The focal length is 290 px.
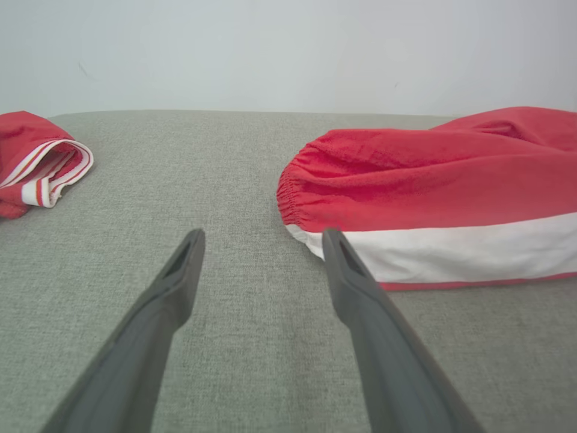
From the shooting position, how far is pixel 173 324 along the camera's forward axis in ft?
0.256

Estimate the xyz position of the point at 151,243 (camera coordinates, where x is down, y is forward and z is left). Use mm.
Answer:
(19, 195, 95)

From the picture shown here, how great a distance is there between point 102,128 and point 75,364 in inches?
11.73

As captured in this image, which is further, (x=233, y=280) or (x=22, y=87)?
(x=22, y=87)

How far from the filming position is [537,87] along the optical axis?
60.8 cm

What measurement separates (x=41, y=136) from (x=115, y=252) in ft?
0.527

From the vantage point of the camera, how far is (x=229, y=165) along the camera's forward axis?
273 millimetres

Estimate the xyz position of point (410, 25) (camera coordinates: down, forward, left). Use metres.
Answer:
(-0.335, 0.536, -0.214)

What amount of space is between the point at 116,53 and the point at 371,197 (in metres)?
0.579

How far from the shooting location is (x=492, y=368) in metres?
0.154

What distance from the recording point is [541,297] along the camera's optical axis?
186 mm

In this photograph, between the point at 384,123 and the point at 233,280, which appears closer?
the point at 233,280

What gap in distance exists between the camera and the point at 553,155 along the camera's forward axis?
0.611 feet

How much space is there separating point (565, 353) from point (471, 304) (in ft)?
0.173

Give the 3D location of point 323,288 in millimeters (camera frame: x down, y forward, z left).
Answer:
(44, 179, -21)

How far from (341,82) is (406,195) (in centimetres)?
47.2

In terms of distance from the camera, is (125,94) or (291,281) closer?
(291,281)

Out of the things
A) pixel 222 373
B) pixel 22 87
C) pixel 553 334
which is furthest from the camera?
pixel 22 87

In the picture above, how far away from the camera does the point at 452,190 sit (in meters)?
0.180

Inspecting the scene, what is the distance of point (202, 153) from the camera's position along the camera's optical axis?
0.291 metres

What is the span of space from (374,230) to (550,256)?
4.17 inches

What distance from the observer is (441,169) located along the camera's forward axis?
0.583ft

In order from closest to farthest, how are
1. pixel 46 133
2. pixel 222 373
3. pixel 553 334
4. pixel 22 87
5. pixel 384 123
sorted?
pixel 222 373 → pixel 553 334 → pixel 46 133 → pixel 384 123 → pixel 22 87
